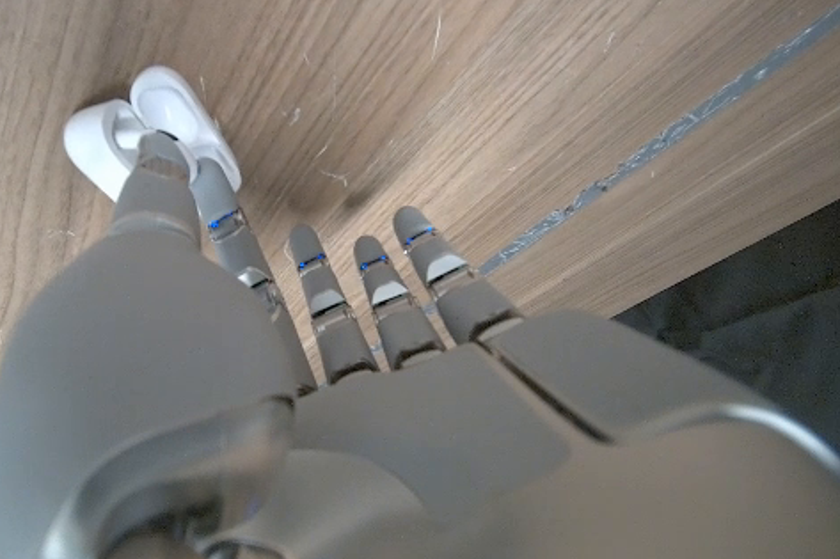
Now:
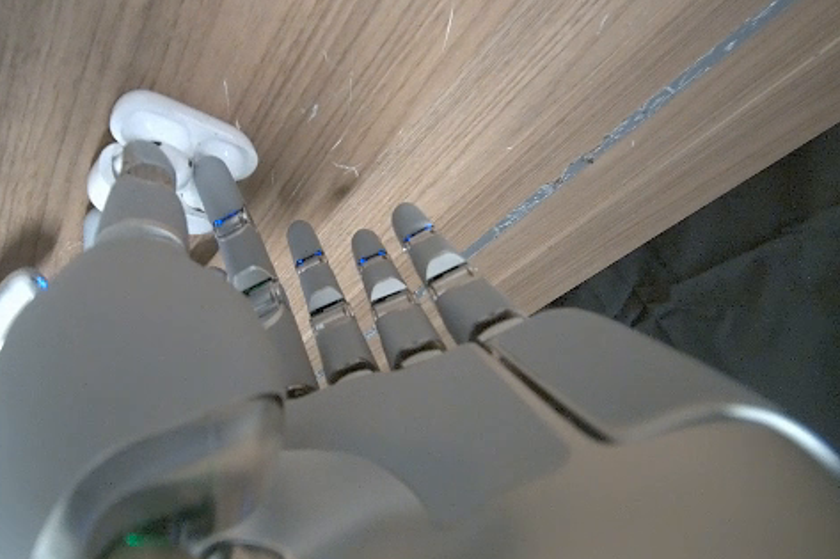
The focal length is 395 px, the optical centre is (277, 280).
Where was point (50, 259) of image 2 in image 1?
[32, 246]
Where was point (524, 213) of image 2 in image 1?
[533, 240]
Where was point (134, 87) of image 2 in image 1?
[108, 78]
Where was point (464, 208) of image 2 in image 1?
[465, 229]
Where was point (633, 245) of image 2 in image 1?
[660, 286]
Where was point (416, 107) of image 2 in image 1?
[406, 117]
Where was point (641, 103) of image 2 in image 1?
[660, 131]
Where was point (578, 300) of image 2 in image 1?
hidden
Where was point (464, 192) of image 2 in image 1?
[464, 212]
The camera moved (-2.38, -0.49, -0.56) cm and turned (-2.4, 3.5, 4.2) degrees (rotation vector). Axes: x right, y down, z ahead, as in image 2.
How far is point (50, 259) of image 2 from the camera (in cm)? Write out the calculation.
Match in image 1: (32, 246)
Lens distortion: small
Without the rotation = (32, 246) rotated by (2.4, -3.5, -4.2) degrees = (-6, 247)
Shift in x = -6 − 50 = -56 px
Pixels from centre = -6 − 277 = -283 px
Depth = (focal length × move right − pixels from centre × move ahead) ÷ shift = (395 × (-2.38) − (-283) × (-0.56)) ÷ (-56) = (-940.1 − 158.48) ÷ (-56) = -1098.58 ÷ (-56) = 19.6 cm
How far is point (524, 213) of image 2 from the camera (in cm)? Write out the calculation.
Match in image 1: (533, 240)
Lens distortion: small
Without the rotation = (533, 240) rotated by (2.4, -3.5, -4.2) degrees = (497, 208)
Shift in x = 497 − 524 = -27 px
Pixels from centre = 497 − 277 = 220 px
Depth = (focal length × move right − pixels from centre × move ahead) ÷ shift = (395 × (-2.38) − 220 × (-0.56)) ÷ (-27) = (-940.1 − (-123.2)) ÷ (-27) = -816.9 ÷ (-27) = 30.3 cm
